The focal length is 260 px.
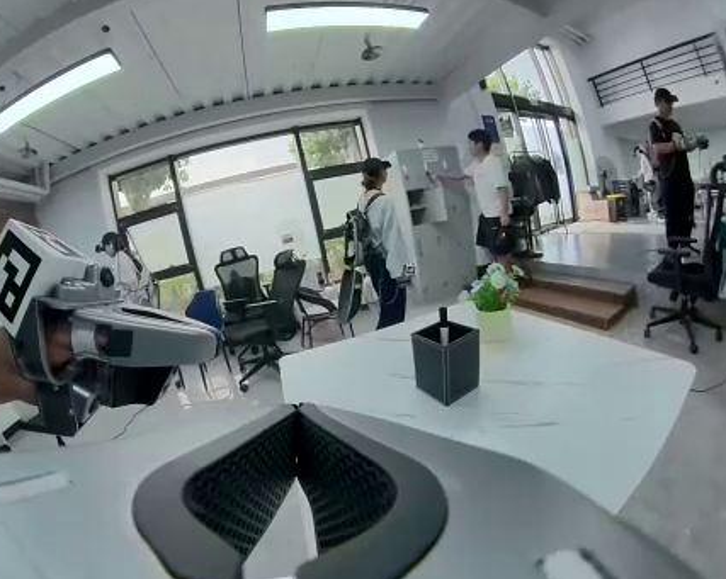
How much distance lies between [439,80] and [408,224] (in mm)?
2314

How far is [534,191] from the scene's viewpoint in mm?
3499

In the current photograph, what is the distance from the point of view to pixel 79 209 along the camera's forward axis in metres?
1.892

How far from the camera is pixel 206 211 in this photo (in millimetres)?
2760

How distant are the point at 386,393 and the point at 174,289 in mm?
3364

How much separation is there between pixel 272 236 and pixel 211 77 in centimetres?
197.5

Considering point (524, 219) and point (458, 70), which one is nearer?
point (458, 70)

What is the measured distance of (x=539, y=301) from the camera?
2364 mm

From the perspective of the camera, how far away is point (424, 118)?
335.3cm

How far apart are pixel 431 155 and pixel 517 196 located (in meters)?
1.680

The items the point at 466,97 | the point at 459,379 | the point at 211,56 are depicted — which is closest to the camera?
the point at 459,379

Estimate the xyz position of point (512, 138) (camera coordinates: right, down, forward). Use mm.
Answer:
(2805, -2635, 4086)

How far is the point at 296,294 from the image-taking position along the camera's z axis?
205.6 cm

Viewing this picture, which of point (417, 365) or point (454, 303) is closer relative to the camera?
point (417, 365)

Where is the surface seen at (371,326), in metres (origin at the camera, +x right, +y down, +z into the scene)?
(0.096, 0.399, 2.767)

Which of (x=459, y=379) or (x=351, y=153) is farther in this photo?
(x=351, y=153)

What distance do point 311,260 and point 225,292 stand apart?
3.530 ft

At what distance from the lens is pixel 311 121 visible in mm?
2971

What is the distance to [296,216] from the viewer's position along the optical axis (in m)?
3.179

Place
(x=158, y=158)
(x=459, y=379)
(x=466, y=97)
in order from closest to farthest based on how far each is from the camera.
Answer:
(x=459, y=379) → (x=158, y=158) → (x=466, y=97)

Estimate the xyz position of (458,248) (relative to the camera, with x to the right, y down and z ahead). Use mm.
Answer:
(1219, -507, 3268)

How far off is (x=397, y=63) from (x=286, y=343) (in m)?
3.492

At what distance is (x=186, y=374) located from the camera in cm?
217.2
